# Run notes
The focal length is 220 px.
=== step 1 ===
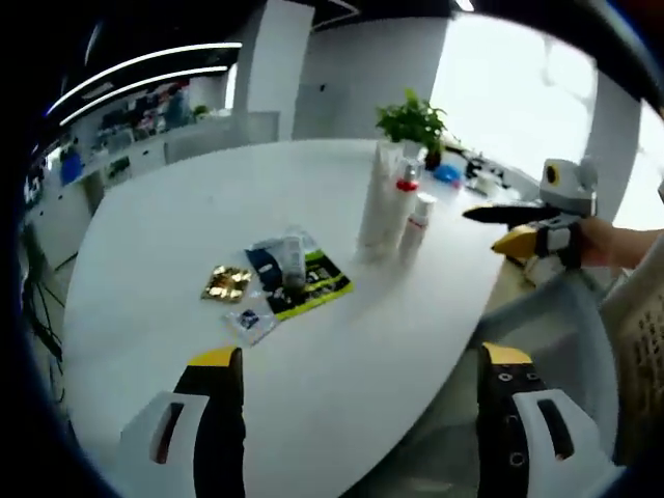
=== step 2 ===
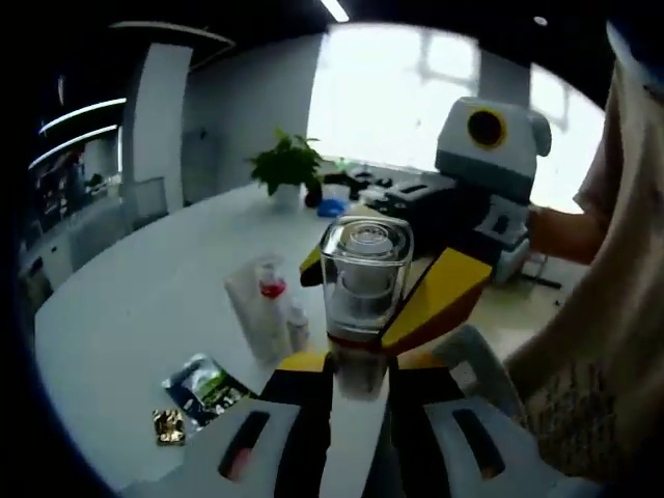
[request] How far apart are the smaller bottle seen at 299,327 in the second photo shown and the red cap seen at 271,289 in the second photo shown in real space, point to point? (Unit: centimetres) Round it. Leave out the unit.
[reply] 7
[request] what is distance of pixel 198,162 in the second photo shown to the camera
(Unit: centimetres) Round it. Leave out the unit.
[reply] 234
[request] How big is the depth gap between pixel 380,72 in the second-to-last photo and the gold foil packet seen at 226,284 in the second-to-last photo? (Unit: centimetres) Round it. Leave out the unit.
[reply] 169
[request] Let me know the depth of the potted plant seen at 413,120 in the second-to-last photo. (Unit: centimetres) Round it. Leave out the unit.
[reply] 85
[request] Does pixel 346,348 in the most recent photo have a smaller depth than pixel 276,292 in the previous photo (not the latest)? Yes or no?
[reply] yes
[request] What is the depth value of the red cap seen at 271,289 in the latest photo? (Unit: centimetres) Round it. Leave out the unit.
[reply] 30
